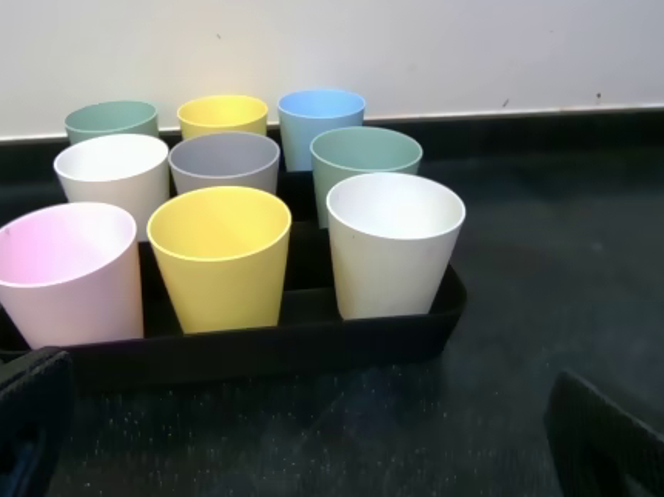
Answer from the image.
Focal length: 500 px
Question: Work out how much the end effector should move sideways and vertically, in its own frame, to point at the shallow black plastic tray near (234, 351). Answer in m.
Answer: left: 0.036, down: 0.099

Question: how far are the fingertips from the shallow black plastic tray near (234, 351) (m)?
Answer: 0.173

